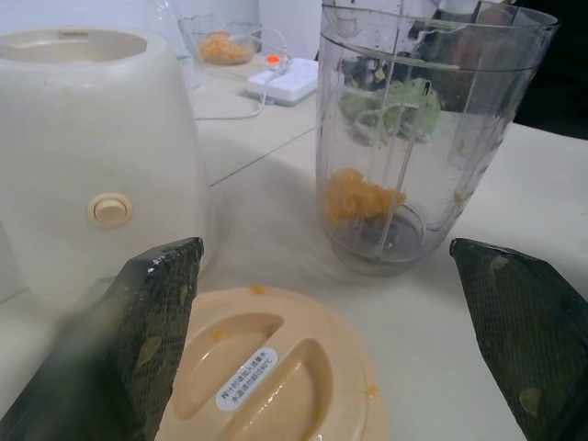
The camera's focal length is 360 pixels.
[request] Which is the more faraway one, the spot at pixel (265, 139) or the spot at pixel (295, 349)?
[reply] the spot at pixel (265, 139)
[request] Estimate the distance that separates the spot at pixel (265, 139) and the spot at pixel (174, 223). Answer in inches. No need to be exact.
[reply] approx. 10 inches
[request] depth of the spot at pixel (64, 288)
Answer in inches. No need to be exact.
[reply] approx. 8 inches
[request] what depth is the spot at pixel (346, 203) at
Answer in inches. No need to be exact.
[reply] approx. 10 inches
